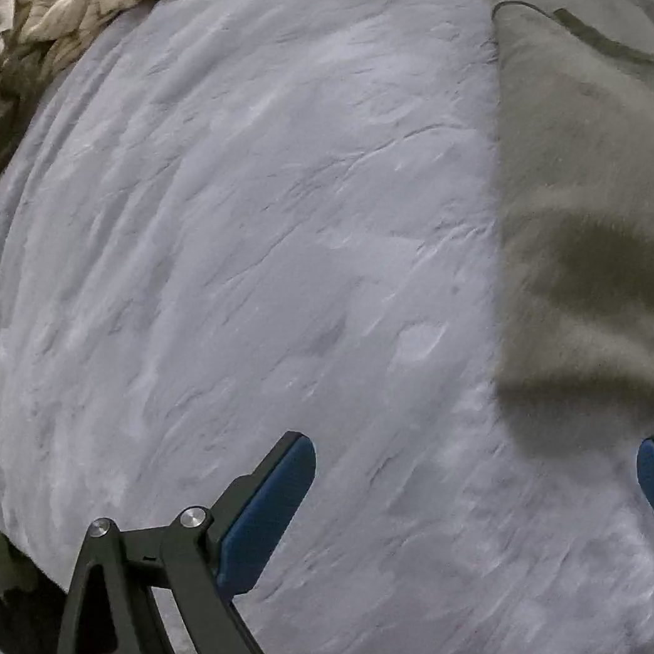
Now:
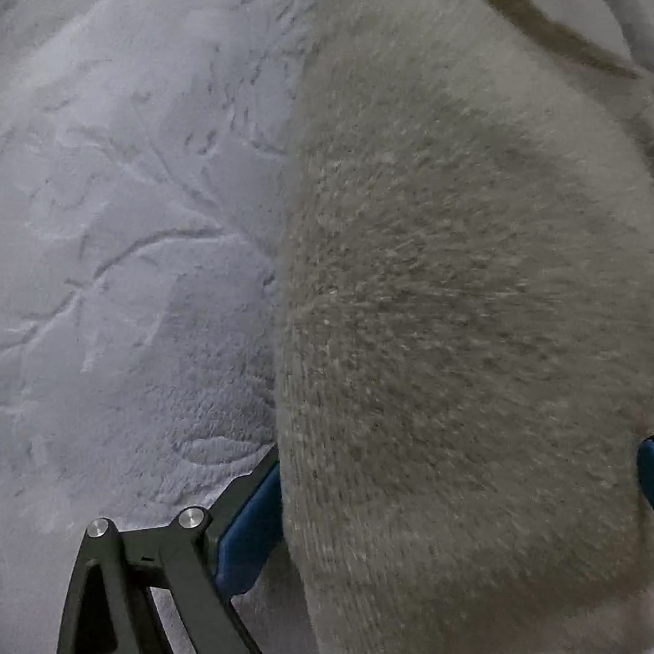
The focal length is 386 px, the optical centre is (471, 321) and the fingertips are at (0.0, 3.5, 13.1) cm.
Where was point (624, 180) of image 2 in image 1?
out of view
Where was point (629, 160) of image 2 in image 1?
out of view
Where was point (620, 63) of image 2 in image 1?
[653, 58]
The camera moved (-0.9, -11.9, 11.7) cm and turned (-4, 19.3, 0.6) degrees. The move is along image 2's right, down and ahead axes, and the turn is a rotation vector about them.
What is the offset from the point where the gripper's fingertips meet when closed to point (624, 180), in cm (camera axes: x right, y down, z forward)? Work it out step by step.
Same point in image 1: out of view, so can't triangulate
Depth by eye ~ 11.6 cm
Right of the camera ~ 5.1 cm
Down from the camera ~ -4.7 cm
From the fingertips = (right, down, depth) - fingertips = (5.1, -4.7, 11.6) - (0.0, 3.5, 13.1) = (5.1, -8.2, -1.5) cm
Between the fingers? no
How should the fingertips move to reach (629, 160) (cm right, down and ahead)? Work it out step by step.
Same point in image 1: out of view, so can't triangulate
Depth by eye ~ 12.4 cm
Right of the camera ~ 5.8 cm
Down from the camera ~ -5.9 cm
From the fingertips = (right, down, depth) - fingertips = (5.8, -5.9, 12.4) - (0.0, 3.5, 13.1) = (5.8, -9.4, -0.7) cm
Between the fingers? no
